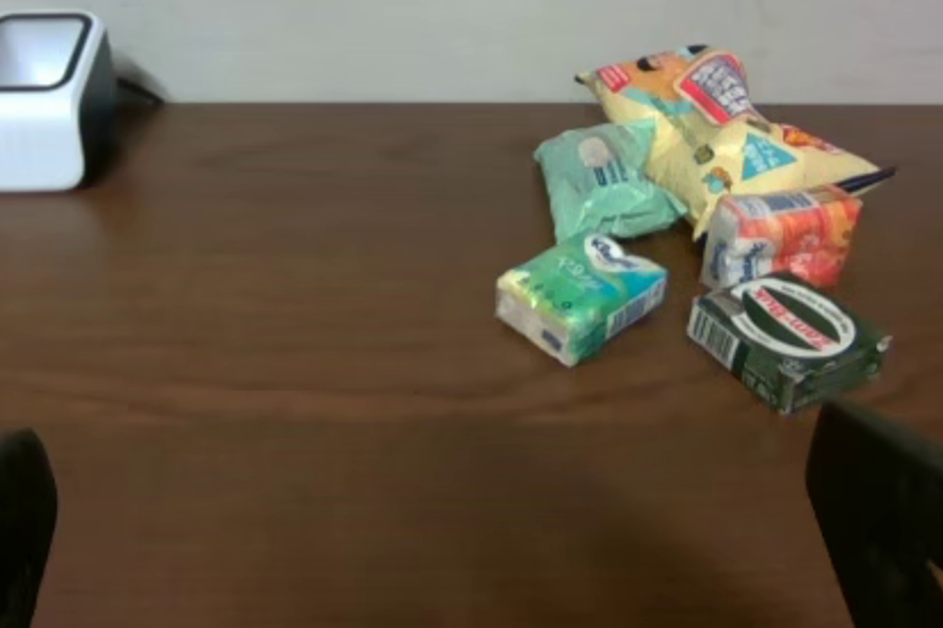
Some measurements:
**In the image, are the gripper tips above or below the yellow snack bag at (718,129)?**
In the image, the gripper tips are below the yellow snack bag at (718,129).

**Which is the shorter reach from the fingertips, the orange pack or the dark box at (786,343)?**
Should be the dark box.

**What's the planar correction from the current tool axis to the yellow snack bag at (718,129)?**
Go 18.5 cm right and 7.0 cm down.

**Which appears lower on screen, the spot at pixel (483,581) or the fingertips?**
In the picture, the spot at pixel (483,581) appears lower than the fingertips.

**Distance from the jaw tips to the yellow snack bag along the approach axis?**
That'd be 36.5 cm.

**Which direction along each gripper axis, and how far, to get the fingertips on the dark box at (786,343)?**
You'd move 16.5 cm right, 11.8 cm down and 20.4 cm forward.

